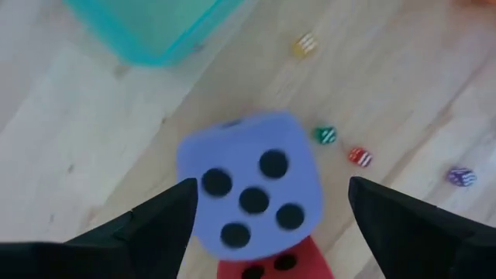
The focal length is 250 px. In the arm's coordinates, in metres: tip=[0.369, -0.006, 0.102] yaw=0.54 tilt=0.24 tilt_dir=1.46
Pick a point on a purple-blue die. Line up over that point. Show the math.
Purple-blue die: at (252, 182)
Going straight down, the gripper lands at: (261, 169)
Offset right in the image ≈ -0.005 m
Offset up in the image ≈ -0.007 m
Image right, in the arm's axes = (cos(yaw), sin(yaw)) = (cos(0.54), sin(0.54)) = (0.858, 0.514)
Image up, in the arm's axes = (-sin(yaw), cos(yaw)) = (-0.514, 0.858)
Move = offset right × image right + offset up × image up = -0.005 × (0.858, 0.514) + (-0.007) × (-0.514, 0.858) = (-0.001, -0.009) m
Target = tip + move = (0.369, -0.006) + (-0.001, -0.009) = (0.368, -0.015) m
Length of the move = √((-0.001)² + (-0.009)²) = 0.009 m
Lined up before the move (within 0.02 m)? 0.009 < 0.02, so yes
